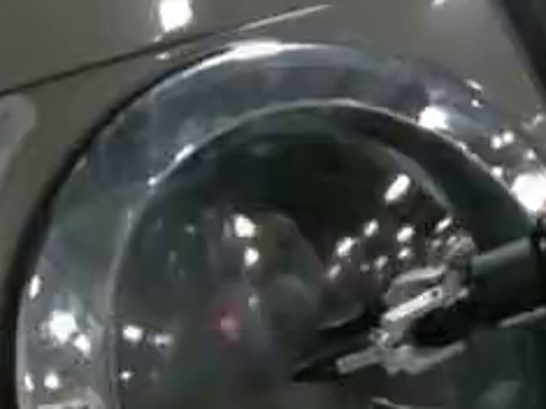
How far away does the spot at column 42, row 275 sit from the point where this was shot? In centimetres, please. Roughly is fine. ~57 cm
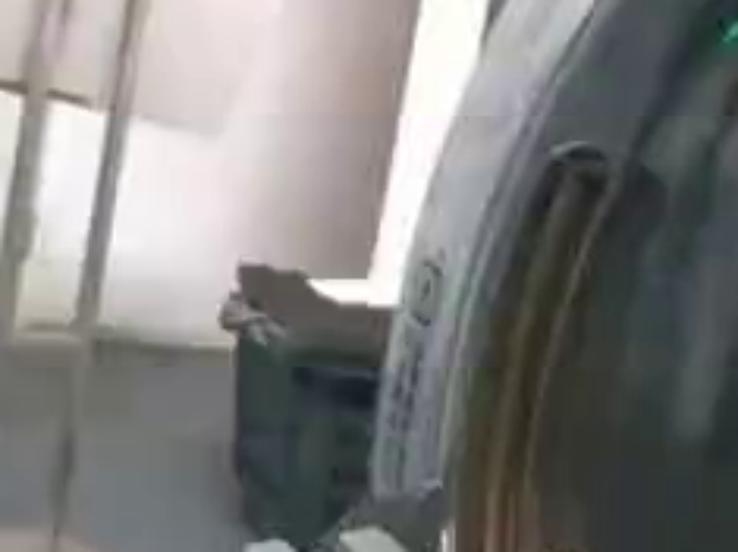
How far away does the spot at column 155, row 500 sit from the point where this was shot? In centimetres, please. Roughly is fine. ~192 cm
